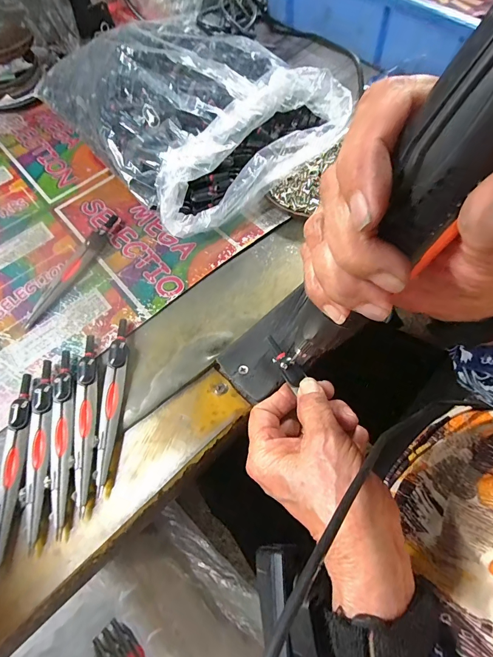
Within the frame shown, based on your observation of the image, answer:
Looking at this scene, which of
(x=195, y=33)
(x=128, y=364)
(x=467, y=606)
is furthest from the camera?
(x=195, y=33)

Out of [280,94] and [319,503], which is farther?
[280,94]

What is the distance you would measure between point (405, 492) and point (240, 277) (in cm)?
23.9

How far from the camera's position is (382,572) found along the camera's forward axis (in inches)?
6.29

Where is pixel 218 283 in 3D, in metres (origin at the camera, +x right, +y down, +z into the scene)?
(-0.025, -0.039, 0.307)

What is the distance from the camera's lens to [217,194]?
34.7cm

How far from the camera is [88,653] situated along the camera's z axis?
0.452 meters

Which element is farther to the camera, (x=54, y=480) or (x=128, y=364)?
(x=128, y=364)

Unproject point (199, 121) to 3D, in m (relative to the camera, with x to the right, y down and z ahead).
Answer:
(-0.047, -0.208, 0.355)

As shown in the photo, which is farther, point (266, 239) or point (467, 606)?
point (266, 239)

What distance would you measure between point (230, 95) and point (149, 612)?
50.0cm

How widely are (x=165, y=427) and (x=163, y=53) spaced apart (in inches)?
14.92

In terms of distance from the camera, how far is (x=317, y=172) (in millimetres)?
338

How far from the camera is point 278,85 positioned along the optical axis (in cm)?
34.6

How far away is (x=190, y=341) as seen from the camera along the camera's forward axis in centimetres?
28.2

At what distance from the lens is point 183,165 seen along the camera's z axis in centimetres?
30.5

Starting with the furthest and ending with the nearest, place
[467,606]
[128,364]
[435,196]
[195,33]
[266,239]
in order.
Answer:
1. [195,33]
2. [266,239]
3. [128,364]
4. [467,606]
5. [435,196]

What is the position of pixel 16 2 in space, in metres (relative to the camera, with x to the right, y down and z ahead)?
(-0.306, -0.433, 0.477)

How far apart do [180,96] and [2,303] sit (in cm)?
26.3

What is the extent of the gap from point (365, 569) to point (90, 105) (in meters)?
0.444

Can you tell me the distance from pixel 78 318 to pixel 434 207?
0.282 metres

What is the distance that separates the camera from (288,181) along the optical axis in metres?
0.337

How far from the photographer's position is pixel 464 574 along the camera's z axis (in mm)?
214
